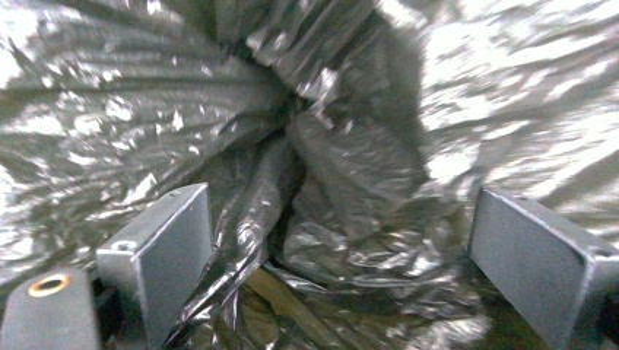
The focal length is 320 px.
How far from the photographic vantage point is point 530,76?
0.115m

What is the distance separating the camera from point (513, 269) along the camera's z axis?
0.261 ft

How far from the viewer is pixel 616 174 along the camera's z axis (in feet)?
0.347

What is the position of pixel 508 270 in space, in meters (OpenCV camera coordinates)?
(0.051, 0.025, 0.081)

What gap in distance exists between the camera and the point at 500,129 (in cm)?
11.6

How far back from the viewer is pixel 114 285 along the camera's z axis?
0.062 meters

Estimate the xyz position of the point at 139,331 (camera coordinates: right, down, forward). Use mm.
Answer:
(-35, 32, 64)

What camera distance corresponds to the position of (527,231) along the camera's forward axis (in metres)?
0.075

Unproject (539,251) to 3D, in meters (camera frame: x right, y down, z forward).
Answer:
(0.052, 0.017, 0.071)

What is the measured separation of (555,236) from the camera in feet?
0.221

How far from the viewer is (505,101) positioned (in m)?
0.115

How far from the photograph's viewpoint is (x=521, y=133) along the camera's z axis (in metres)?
0.115
